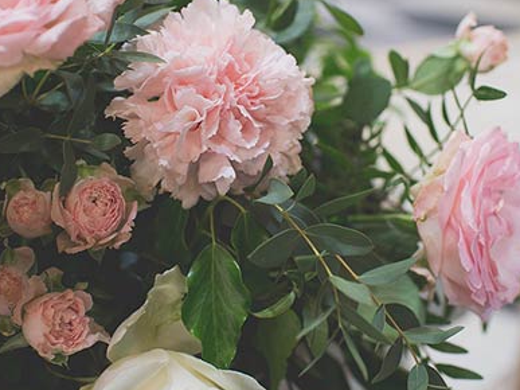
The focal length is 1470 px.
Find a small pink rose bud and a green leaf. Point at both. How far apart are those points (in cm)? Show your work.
Small pink rose bud: at (94, 211), depth: about 57.6 cm
Green leaf: at (217, 304), depth: about 58.6 cm
Offset in the image plane: about 6.0 cm
Depth offset = 58.6 - 57.6 = 1.0 cm
Straight-line distance = sqrt(offset in the image plane^2 + depth offset^2) = sqrt(6.0^2 + 1.0^2) = 6.1 cm
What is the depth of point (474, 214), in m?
0.59
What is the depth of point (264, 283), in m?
0.62
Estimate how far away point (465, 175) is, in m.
0.60
